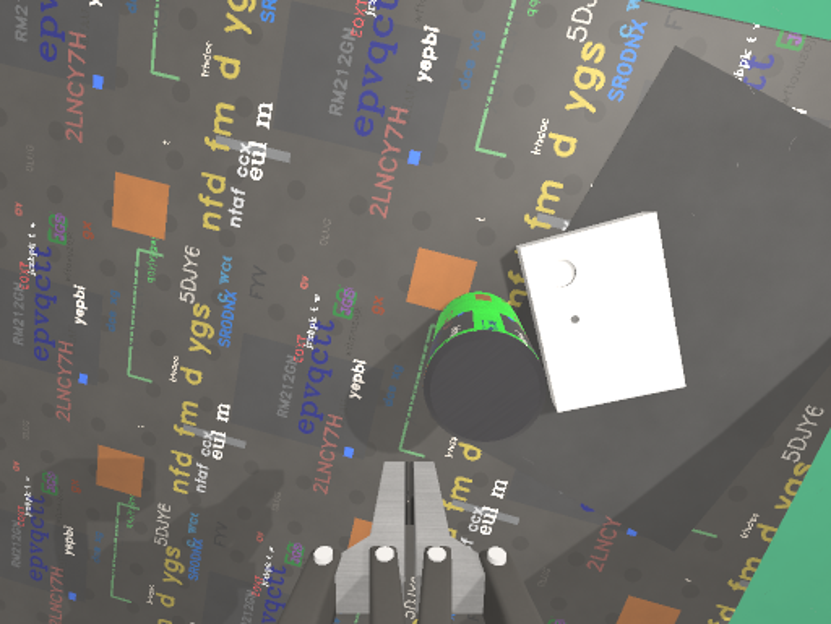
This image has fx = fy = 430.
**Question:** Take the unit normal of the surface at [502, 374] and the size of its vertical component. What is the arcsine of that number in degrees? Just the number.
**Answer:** 90

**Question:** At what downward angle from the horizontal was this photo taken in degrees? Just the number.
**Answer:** 76

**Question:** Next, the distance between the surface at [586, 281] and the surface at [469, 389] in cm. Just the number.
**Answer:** 13.6

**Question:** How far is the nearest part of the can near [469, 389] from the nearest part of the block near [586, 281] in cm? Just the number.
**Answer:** 1.2

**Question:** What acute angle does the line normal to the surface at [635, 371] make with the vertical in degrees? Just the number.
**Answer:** 0

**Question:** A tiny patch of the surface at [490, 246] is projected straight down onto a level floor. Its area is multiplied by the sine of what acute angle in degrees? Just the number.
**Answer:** 90

